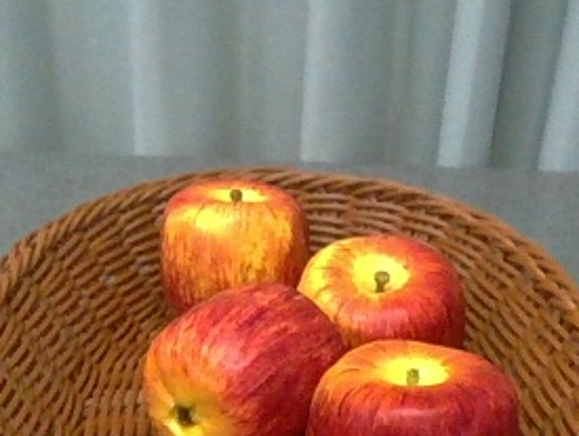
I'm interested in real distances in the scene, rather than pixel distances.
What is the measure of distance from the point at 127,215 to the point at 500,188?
332 millimetres

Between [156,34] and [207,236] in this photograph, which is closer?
[207,236]

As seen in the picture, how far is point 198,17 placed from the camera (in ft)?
2.189

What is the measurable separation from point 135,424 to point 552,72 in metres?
0.471

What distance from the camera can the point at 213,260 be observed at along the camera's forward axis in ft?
1.178

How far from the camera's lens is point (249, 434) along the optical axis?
0.922ft

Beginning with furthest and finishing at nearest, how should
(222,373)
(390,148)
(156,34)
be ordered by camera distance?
(390,148) > (156,34) > (222,373)

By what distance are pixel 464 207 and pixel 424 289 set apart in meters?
0.099

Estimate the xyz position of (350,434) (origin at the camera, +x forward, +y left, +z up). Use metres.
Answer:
(0.246, -0.018, -0.065)

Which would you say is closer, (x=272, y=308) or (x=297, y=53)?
(x=272, y=308)

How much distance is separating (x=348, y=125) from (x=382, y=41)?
0.226ft

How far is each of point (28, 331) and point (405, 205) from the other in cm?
19.4

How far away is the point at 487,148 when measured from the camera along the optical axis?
689 millimetres

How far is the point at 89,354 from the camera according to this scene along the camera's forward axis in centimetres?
36.9

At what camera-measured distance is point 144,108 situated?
67.9 centimetres

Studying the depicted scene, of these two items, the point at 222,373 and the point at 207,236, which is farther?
the point at 207,236

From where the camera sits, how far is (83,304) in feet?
1.250

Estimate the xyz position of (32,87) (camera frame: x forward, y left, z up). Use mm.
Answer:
(696, 210, 105)

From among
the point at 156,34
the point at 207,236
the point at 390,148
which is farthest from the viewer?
the point at 390,148

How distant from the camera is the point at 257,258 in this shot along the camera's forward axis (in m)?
0.359

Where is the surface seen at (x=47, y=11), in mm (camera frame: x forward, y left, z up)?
(684, 192, 162)

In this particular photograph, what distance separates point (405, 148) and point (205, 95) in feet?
0.557

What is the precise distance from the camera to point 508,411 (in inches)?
9.97
